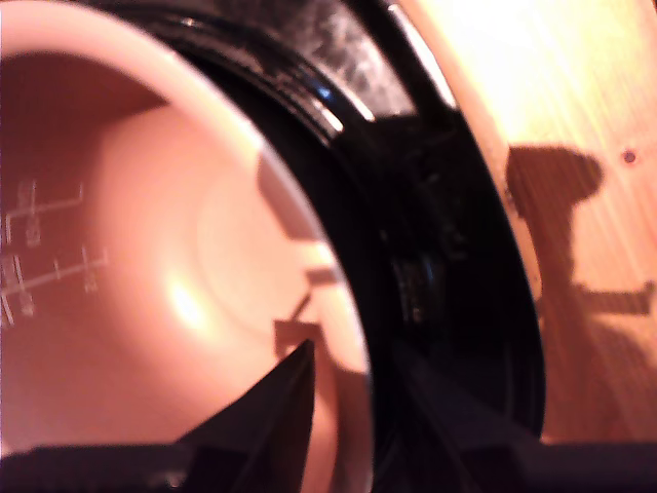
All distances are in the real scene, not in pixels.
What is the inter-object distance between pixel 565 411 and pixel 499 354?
231mm

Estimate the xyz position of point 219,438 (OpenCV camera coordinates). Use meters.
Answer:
(-0.020, 0.034, 0.082)

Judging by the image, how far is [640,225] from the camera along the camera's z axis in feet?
0.914

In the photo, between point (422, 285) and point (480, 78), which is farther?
point (480, 78)

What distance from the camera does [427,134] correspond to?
125mm

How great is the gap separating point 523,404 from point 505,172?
7.46 inches

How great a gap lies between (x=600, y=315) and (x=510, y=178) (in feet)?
0.343

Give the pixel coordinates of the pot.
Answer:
[155,309]

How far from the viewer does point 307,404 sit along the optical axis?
0.377 feet

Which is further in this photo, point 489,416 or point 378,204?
point 378,204

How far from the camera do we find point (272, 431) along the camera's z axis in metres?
0.088

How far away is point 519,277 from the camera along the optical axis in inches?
4.92

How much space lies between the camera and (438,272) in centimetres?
13.1

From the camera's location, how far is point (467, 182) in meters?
0.124

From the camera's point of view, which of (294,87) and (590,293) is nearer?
(294,87)

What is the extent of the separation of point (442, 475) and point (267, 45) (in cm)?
11.9

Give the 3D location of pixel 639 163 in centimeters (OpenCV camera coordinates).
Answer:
(17.9, -4.7, 27.2)

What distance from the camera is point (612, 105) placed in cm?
26.9
